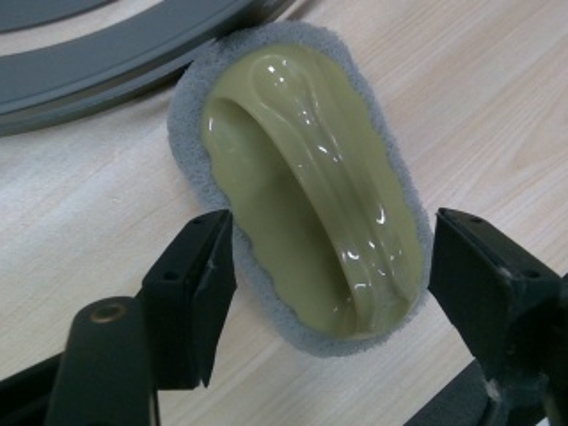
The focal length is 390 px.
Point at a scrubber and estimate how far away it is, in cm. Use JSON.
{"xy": [286, 155], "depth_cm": 11.2}
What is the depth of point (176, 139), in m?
0.14
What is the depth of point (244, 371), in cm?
17.8
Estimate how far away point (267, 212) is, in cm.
13.9
